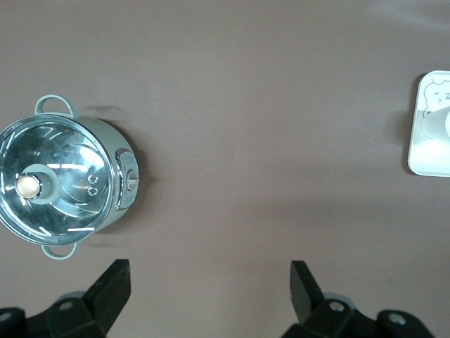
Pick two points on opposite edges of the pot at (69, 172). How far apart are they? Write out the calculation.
Physical size ≈ 26.3 cm
Edges: (5, 224), (113, 128)
Size in pixels = √((113 - 5)² + (224 - 128)²) = 144 px
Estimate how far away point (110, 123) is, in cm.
60.7
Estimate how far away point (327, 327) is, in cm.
9.1
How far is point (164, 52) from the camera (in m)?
0.59
